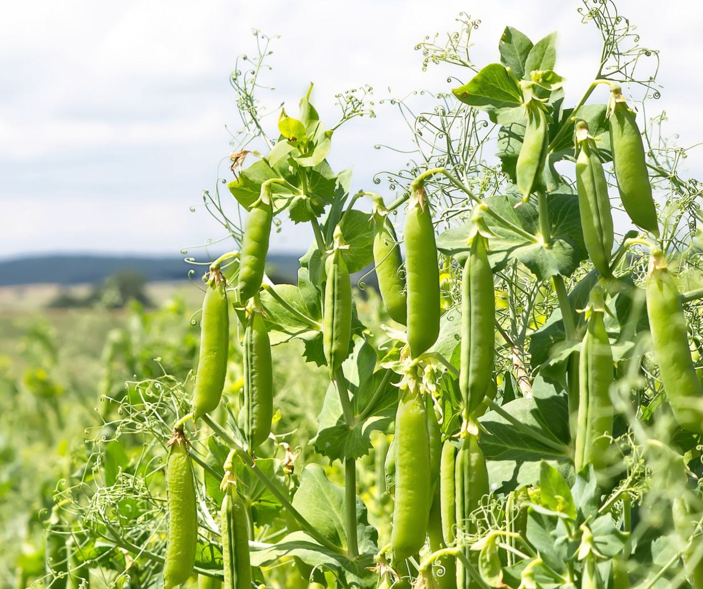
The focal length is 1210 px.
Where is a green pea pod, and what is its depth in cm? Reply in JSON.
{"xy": [594, 390], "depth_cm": 54.9}
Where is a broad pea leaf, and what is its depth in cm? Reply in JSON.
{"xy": [522, 246], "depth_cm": 60.7}
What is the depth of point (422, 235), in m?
0.566
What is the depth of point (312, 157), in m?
0.642
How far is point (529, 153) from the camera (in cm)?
56.7
